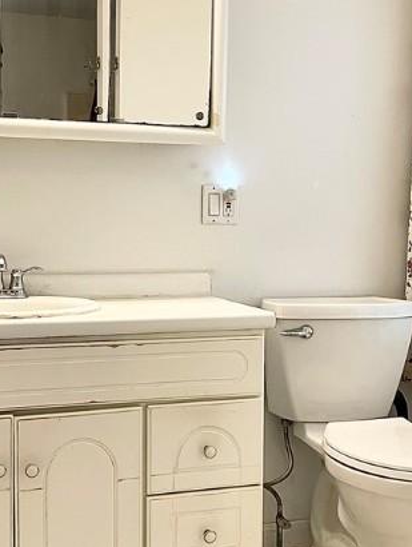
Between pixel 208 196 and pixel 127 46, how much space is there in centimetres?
47

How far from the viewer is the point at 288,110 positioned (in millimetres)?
2331

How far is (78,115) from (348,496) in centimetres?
117

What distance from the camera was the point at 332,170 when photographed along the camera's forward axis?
7.86 ft

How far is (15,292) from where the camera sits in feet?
6.48

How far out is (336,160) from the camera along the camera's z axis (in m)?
2.40

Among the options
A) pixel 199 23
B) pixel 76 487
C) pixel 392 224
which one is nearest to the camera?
pixel 76 487

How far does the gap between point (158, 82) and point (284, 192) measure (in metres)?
0.52

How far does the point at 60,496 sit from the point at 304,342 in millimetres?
816

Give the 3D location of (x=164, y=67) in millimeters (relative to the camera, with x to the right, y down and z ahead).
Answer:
(-111, -544, 2086)

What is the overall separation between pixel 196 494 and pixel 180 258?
27.6 inches

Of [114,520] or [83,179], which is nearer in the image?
[114,520]

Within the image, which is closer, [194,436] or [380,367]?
[194,436]

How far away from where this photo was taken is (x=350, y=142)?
2414mm

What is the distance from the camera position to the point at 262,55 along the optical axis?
7.51 ft

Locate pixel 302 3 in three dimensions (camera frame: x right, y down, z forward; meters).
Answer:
(0.28, -0.79, 2.33)

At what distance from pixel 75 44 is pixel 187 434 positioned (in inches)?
40.2

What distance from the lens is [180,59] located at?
2.10 m

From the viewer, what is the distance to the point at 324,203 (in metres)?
2.39

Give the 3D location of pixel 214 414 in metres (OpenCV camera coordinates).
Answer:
(0.02, 0.33, 1.82)

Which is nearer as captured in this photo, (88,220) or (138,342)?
(138,342)

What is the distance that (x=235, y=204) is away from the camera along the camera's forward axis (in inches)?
90.0

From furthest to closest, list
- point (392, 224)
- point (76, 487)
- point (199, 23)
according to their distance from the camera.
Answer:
point (392, 224) > point (199, 23) > point (76, 487)
